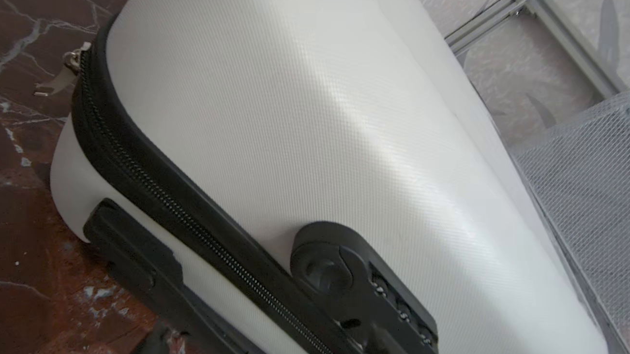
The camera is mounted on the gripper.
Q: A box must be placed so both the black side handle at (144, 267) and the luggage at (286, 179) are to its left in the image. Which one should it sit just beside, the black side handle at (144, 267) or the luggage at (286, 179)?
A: the luggage
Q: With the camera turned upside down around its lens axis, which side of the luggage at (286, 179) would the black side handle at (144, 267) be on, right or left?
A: right
